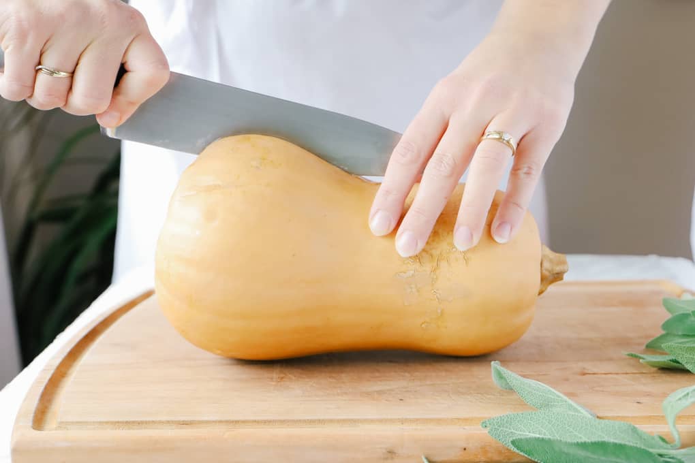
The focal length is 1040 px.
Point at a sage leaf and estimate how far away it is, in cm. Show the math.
Pixel: (569, 429)
Edges: (483, 421), (669, 443)
Apparent span = sqrt((669 - 483)**2 + (443 - 421)**2) = 187 px
Real span ~ 8.8 cm
Depth = focal length * real span / apparent span = 1040 * 8.8 / 187 = 48.9 cm
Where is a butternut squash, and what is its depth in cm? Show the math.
Pixel: (328, 265)
Edges: (161, 235), (533, 304)
Apparent span = sqrt((533 - 161)**2 + (304 - 235)**2) = 378 px
Real span ~ 21.7 cm
Depth = focal length * real span / apparent span = 1040 * 21.7 / 378 = 59.7 cm
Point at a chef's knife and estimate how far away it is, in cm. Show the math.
Pixel: (253, 114)
Edges: (103, 129), (395, 143)
Apparent span = sqrt((395 - 103)**2 + (143 - 129)**2) = 292 px
Real span ~ 17.9 cm
Depth = focal length * real span / apparent span = 1040 * 17.9 / 292 = 63.8 cm
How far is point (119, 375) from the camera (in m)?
0.604
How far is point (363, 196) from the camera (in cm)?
62.2
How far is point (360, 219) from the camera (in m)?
0.607
